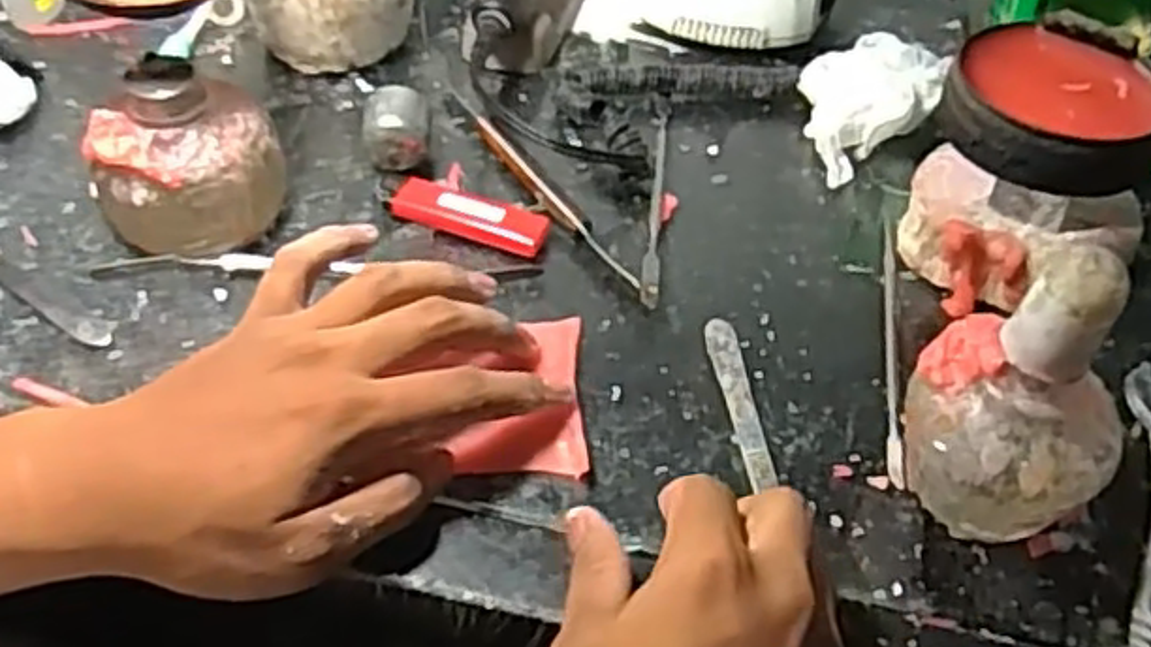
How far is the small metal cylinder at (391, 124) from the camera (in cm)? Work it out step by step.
Edges: (395, 85), (395, 173)
True span: about 4.1 cm
Span in pixels = 173 - 85 = 88 px
Focal length: about 1130 px
Depth = focal length * true span / span in pixels = 1130 * 4.1 / 88 = 52.6 cm
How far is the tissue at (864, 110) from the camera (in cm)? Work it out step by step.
Edges: (820, 161), (950, 56)
True span: about 8.5 cm
Span in pixels = sqrt((950 - 820)^2 + (161 - 56)^2) = 167 px
Depth = focal length * true span / span in pixels = 1130 * 8.5 / 167 = 57.5 cm
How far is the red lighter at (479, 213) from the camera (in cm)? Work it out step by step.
Edges: (394, 191), (546, 239)
True span: about 7.2 cm
Span in pixels = sqrt((546 - 394)^2 + (239 - 191)^2) = 159 px
Depth = focal length * true span / span in pixels = 1130 * 7.2 / 159 = 51.2 cm
